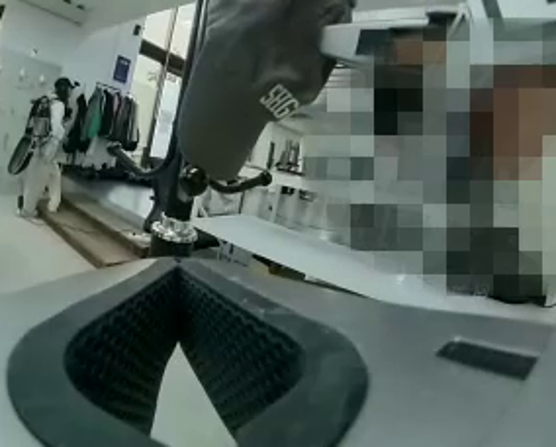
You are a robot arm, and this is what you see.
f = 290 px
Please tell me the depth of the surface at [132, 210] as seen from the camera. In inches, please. Depth: 124.1 in.
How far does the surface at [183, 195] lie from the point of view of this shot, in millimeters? 296 mm, roughly.
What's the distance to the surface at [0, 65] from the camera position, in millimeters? Maybe 2054 mm.
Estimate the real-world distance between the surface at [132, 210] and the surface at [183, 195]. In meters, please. Best guess: 3.242 m.
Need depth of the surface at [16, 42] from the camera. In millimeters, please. Approximately 2126 mm.
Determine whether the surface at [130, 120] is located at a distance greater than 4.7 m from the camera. Nope.
